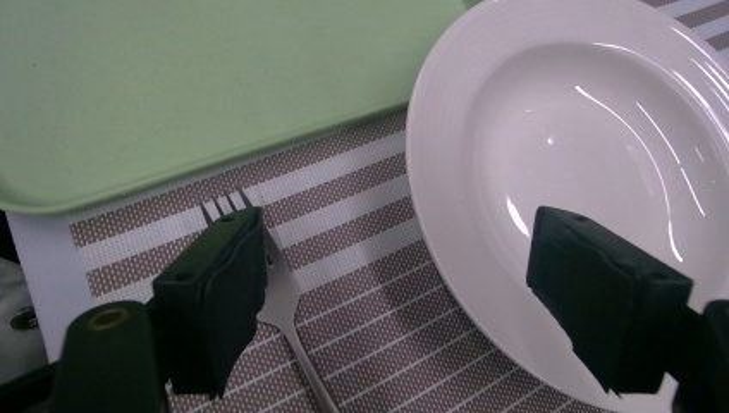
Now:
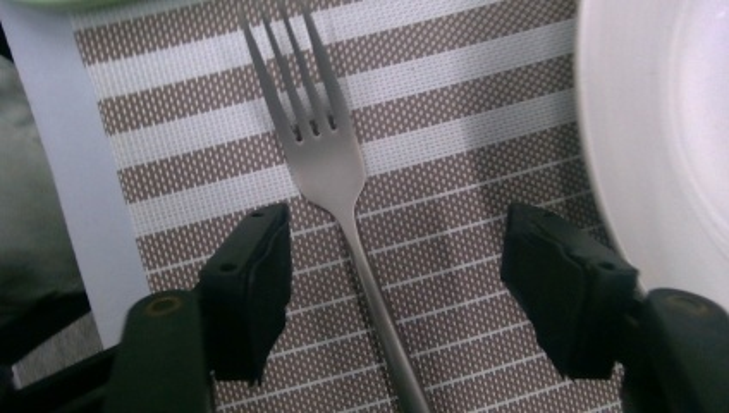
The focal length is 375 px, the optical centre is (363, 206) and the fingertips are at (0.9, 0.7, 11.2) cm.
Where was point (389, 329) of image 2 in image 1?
[333, 410]
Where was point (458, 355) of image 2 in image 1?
out of view
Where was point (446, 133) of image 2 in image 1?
[351, 254]
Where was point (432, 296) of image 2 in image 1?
[363, 377]
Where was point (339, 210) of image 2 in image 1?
[282, 323]
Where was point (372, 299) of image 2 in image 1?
[316, 387]
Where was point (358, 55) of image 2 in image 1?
[282, 211]
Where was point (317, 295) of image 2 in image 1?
[273, 395]
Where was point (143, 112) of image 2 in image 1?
[124, 275]
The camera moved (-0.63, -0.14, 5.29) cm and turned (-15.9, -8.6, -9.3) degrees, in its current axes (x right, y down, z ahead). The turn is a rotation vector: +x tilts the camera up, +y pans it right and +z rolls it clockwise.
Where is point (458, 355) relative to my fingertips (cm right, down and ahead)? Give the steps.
In image 1: out of view, so can't triangulate
Depth ~ 13.3 cm
Right of the camera = (x - centre x) * depth / focal length = (458 - 363) * 13.3 / 375 = 3.4 cm
Down from the camera = (y - centre y) * depth / focal length = (355 - 206) * 13.3 / 375 = 5.3 cm
Offset = (right, down, depth) - fingertips = (3.4, 5.3, 13.3) - (0.9, 0.7, 11.2) = (2.5, 4.6, 2.1) cm
If I closed now, would that point be between the fingertips? no
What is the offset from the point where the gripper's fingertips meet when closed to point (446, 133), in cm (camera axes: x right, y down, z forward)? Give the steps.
In image 1: (351, 254)
Lens distortion: small
Without the rotation = (351, 254) rotated by (15.9, 8.6, 9.3) degrees = (409, 152)
Shift in x = 409 - 446 = -37 px
Pixels from centre = 409 - 363 = 46 px
Depth = (focal length * move right - pixels from centre * move ahead) / shift = (375 * (-0.63) - 46 * 5.29) / (-37) = (-236.25 - 243.34) / (-37) = -479.59 / (-37) = 13.0 cm
Right of the camera = (x - centre x) * depth / focal length = (446 - 363) * 13.0 / 375 = 2.9 cm
Down from the camera = (y - centre y) * depth / focal length = (133 - 206) * 13.0 / 375 = -2.5 cm
Offset = (right, down, depth) - fingertips = (2.9, -2.5, 13.0) - (0.9, 0.7, 11.2) = (2.0, -3.2, 1.8) cm
If I closed now, would that point be between the fingertips? no
